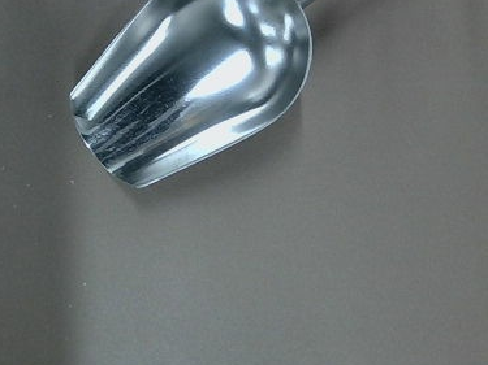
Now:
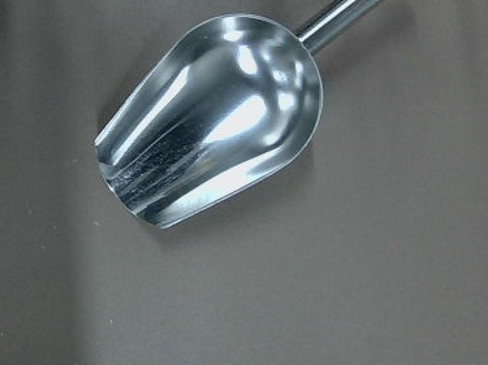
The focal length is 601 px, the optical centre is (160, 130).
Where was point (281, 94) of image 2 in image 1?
[269, 48]
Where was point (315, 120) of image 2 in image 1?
[303, 77]
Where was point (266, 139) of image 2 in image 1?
[251, 96]
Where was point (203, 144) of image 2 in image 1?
[185, 101]
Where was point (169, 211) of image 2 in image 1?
[147, 169]
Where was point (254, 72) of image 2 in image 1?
[241, 24]
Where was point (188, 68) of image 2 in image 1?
[170, 18]
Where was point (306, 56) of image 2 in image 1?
[296, 8]
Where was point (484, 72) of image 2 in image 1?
[486, 33]
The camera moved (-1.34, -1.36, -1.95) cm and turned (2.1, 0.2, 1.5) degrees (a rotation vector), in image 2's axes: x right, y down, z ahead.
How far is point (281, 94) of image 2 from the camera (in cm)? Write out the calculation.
In image 1: (269, 48)
Lens distortion: small
Without the rotation = (269, 48) rotated by (-2.1, -0.2, -1.5) degrees = (264, 68)
Shift in y = 68 − 94 = -26 px
Pixels from centre = 68 − 130 = -62 px
Depth = (focal length × move down − pixels from centre × move ahead) / shift = (601 × (-1.36) − (-62) × (-1.95)) / (-26) = (-817.36 − 120.9) / (-26) = -938.26 / (-26) = 36.1 cm
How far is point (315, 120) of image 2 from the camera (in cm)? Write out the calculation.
In image 1: (303, 77)
Lens distortion: small
Without the rotation = (303, 77) rotated by (-2.1, -0.2, -1.5) degrees = (299, 95)
Shift in y = 95 − 120 = -25 px
Pixels from centre = 95 − 130 = -35 px
Depth = (focal length × move down − pixels from centre × move ahead) / shift = (601 × (-1.36) − (-35) × (-1.95)) / (-25) = (-817.36 − 68.25) / (-25) = -885.61 / (-25) = 35.4 cm
